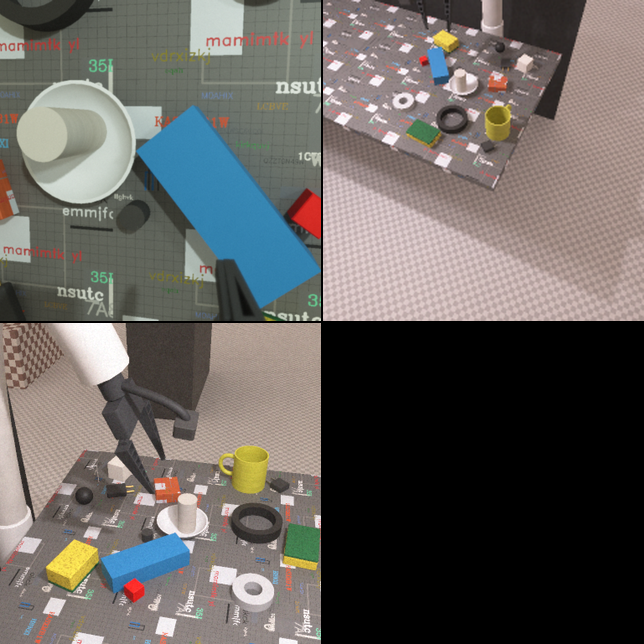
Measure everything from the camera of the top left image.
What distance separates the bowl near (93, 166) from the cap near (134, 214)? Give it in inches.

That's roughly 2.4 inches.

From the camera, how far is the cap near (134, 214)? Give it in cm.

The camera is 30.1 centimeters from the cap near (134, 214).

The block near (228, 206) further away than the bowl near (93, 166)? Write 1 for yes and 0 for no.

0

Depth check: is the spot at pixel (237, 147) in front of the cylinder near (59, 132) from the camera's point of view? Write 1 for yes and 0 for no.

0

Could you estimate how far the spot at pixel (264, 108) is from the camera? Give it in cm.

It's about 28.9 centimeters away.

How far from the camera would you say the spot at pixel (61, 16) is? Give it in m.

The camera is 0.294 meters from the spot at pixel (61, 16).

